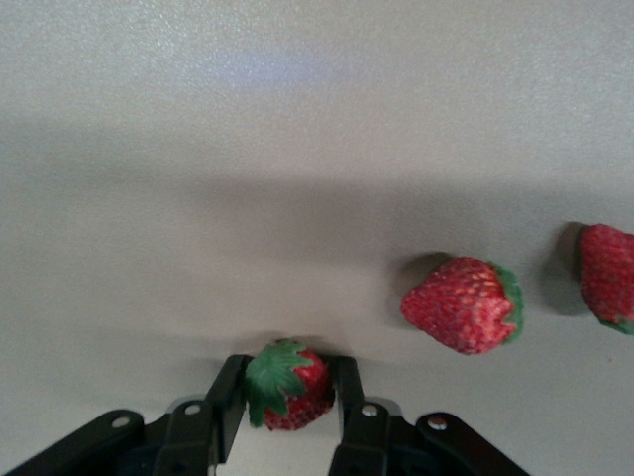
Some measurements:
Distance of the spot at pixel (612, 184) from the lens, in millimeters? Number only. 134
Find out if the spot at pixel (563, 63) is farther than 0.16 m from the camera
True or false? False.
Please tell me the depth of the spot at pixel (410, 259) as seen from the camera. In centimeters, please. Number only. 14.2
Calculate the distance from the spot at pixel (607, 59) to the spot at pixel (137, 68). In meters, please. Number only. 0.152
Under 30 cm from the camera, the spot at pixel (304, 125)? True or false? True.
